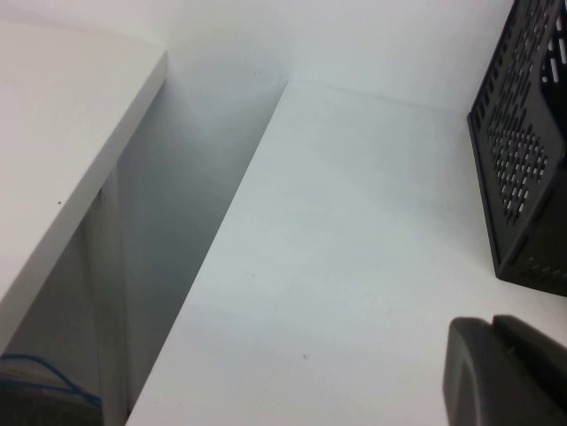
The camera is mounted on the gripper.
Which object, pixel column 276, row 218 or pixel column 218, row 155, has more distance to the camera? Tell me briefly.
Farther: pixel column 218, row 155
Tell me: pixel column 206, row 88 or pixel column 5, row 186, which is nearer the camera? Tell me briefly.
Looks like pixel column 5, row 186.
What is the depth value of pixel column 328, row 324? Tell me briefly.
It's 32.0 cm away.
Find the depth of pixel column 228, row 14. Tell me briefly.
Depth: 56.1 cm.
